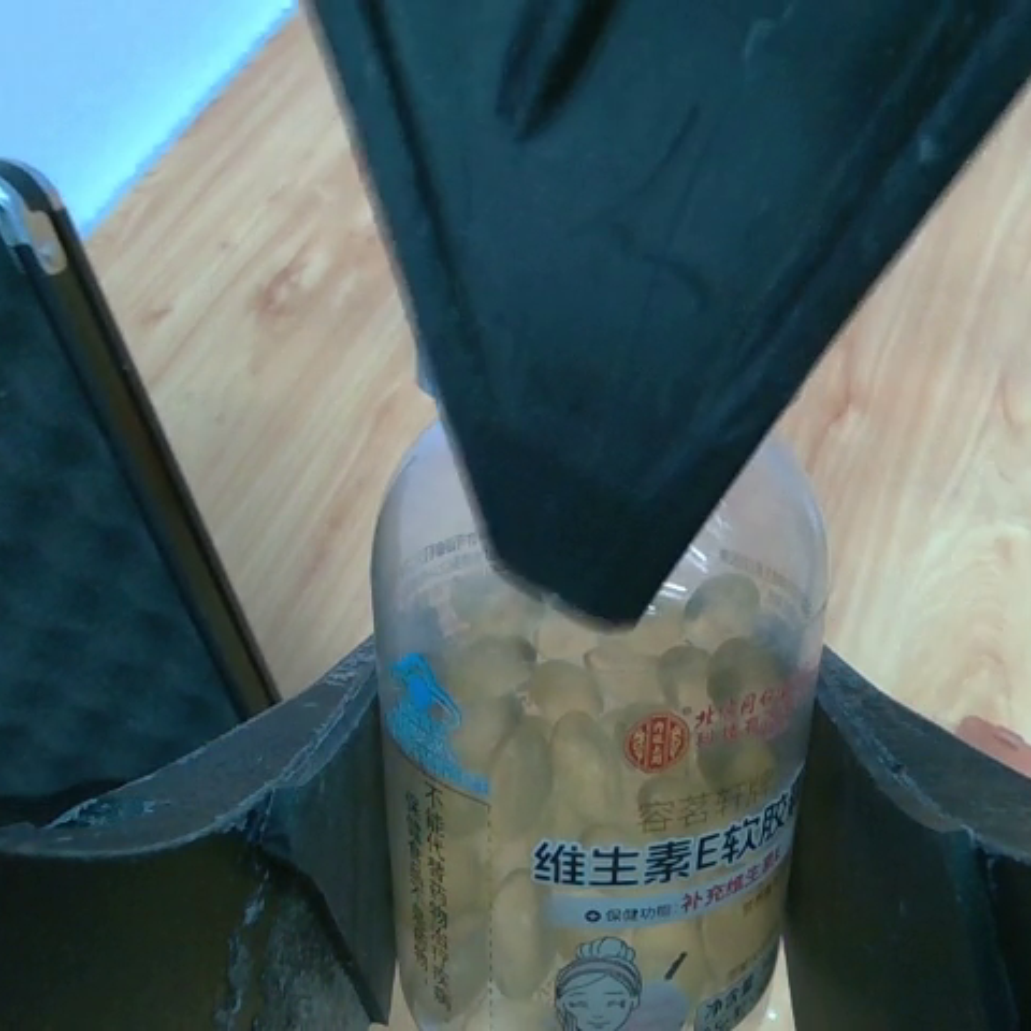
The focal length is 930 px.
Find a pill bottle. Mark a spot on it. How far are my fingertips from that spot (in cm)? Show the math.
Where the fingertips would meet: at (598, 633), depth ≈ 14.9 cm
Pill bottle: at (593, 903), depth ≈ 9.1 cm
Ahead = object depth - fingertip depth = 9.1 - 14.9 = -5.8 cm
Right of the fingertips ≈ 0.0 cm
Down from the fingertips ≈ 2.0 cm
Straight-line distance = √(ahead² + right² + down²) = √((-5.8)² + 0.0² + 2.0²) = 6.1 cm
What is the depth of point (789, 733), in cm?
9.6
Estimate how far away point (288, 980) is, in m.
0.076
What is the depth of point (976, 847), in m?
0.067
